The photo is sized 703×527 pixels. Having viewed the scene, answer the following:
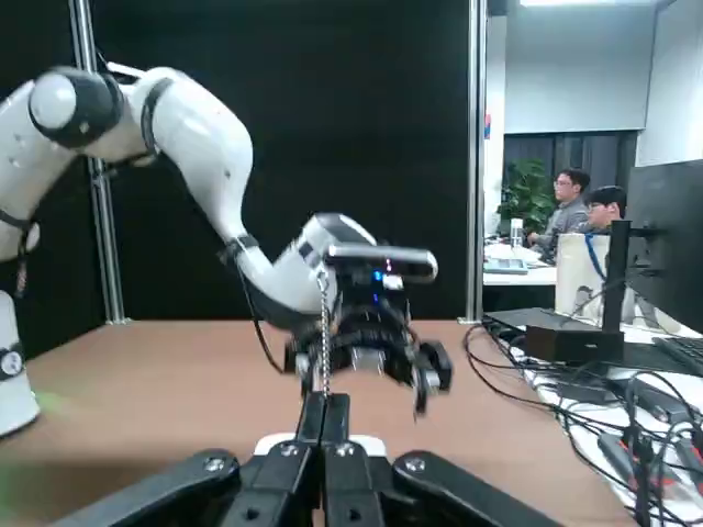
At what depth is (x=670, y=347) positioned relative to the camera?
1004mm

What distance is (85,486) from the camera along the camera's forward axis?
22.82 inches

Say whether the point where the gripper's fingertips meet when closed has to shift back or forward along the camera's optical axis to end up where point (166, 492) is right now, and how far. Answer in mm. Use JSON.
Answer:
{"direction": "back", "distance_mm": 64}

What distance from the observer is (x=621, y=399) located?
0.784 meters

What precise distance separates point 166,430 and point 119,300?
78.9 cm

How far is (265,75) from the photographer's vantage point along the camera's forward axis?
3.972 feet

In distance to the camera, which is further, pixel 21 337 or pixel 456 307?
pixel 456 307

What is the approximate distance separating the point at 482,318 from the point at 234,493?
1.261 m

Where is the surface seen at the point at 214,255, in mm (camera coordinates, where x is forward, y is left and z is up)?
(1320, 429, 31)

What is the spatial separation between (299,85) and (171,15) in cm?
41.5

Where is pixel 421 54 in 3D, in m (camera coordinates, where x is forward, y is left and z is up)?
(1.171, -0.189, 0.585)

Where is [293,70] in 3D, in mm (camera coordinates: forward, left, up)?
(1203, 168, 553)

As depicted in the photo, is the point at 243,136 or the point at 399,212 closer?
the point at 243,136

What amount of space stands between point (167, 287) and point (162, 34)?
2.454ft

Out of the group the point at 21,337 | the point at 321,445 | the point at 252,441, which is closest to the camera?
the point at 321,445

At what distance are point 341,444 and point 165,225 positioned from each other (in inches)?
52.73

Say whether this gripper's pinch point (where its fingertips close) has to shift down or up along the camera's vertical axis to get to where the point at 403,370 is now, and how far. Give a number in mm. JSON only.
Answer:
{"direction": "down", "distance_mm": 42}

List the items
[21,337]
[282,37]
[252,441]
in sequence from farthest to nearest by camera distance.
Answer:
[282,37]
[21,337]
[252,441]

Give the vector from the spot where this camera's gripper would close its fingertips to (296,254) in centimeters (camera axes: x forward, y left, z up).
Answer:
(31.0, 5.4, 6.7)

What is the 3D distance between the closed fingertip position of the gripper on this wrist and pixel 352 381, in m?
0.773

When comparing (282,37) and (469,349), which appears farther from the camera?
(282,37)

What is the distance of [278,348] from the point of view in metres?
1.105

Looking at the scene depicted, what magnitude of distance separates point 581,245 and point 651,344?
0.368 m

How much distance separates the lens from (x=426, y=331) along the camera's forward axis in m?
1.217

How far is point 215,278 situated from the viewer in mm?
1335

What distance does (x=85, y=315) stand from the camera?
1257 millimetres

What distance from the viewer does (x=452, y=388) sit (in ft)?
2.828
